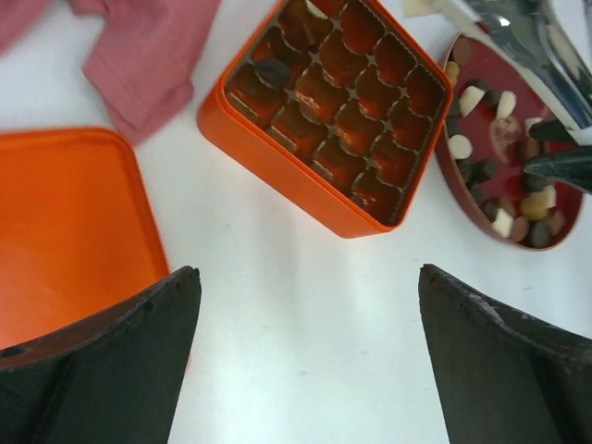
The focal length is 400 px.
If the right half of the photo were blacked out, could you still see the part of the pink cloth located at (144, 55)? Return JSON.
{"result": "yes"}
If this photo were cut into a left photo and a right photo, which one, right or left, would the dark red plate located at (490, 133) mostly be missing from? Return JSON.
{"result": "left"}
